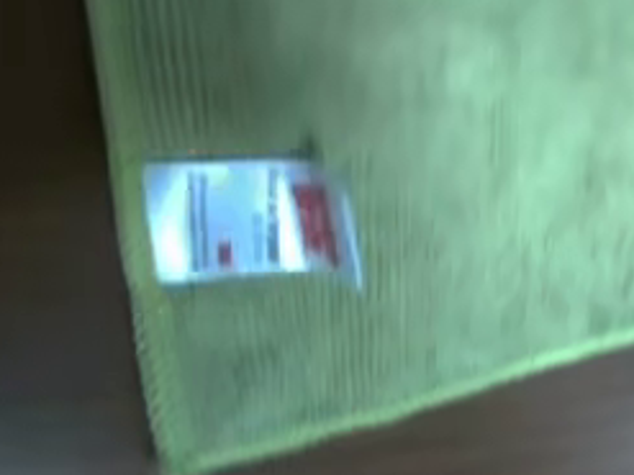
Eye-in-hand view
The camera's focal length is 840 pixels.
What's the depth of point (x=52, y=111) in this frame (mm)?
139 millimetres
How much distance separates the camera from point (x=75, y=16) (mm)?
139 millimetres
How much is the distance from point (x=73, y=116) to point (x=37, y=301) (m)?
0.031 metres
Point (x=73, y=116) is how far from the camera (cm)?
14.1 centimetres
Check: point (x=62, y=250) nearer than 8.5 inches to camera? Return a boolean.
true
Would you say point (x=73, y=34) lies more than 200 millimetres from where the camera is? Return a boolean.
false
